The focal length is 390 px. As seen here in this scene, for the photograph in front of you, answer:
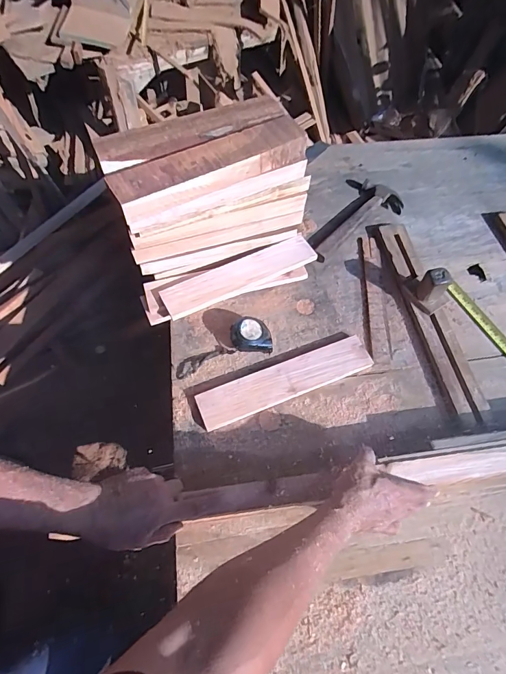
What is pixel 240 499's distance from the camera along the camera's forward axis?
1.641ft

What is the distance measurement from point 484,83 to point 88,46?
2.07 meters

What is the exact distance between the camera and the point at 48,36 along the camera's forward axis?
1406mm

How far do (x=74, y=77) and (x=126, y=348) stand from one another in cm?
108.7

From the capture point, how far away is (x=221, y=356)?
664 mm

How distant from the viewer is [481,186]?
36.43 inches

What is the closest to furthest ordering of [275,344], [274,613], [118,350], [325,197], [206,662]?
[206,662]
[274,613]
[275,344]
[325,197]
[118,350]

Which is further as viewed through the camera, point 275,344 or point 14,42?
point 14,42

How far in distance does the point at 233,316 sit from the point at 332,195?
1.357 feet

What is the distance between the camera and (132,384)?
1426 millimetres

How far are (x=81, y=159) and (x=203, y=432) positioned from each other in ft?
5.83

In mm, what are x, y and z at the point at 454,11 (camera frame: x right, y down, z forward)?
(1074, -1734, 2051)

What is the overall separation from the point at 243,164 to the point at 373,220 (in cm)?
40.5

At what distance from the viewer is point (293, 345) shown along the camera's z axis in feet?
2.25

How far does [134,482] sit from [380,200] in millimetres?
767

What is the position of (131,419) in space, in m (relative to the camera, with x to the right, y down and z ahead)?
(-0.448, 0.306, 1.428)

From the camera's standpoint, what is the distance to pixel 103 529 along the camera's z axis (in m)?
0.44

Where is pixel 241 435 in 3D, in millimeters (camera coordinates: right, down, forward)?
(-19, 154, 599)

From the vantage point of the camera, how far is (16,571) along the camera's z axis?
127.1cm

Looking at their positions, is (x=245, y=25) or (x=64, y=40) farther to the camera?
(x=245, y=25)

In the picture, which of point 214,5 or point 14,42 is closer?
point 14,42

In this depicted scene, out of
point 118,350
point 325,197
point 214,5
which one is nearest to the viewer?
point 325,197

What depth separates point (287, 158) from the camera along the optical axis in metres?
0.60
